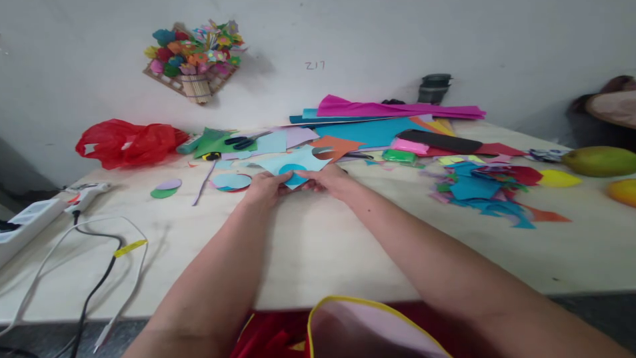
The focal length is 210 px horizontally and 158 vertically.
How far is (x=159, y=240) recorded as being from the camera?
0.324 meters

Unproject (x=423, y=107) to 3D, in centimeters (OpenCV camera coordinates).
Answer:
(34.7, -32.3, 75.2)

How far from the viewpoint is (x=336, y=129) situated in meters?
0.677

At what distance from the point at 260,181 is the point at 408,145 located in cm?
38.3

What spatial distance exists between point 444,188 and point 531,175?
0.373ft

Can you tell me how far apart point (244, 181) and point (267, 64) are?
20.38 inches

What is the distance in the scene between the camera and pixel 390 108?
74.7cm

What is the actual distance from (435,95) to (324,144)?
1.579 feet

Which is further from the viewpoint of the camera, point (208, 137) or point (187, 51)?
point (208, 137)

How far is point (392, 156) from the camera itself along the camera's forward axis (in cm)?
53.2

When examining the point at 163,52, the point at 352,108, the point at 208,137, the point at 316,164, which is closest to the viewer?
the point at 316,164

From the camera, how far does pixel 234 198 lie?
1.377 ft

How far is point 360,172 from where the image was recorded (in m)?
0.503

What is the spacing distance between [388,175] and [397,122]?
0.332m

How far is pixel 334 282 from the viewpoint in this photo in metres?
0.292

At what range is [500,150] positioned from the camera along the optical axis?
1.834 ft

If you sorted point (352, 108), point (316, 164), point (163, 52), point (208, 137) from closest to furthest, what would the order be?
point (316, 164)
point (163, 52)
point (208, 137)
point (352, 108)

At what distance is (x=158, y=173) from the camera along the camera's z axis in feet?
1.637

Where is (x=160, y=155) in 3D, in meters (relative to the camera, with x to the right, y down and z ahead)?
(-0.451, -0.084, 0.516)

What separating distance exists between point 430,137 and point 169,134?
2.399ft

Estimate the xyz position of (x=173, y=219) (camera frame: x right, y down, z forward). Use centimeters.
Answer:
(-26.9, 10.3, 36.3)

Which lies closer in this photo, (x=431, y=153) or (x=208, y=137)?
(x=431, y=153)
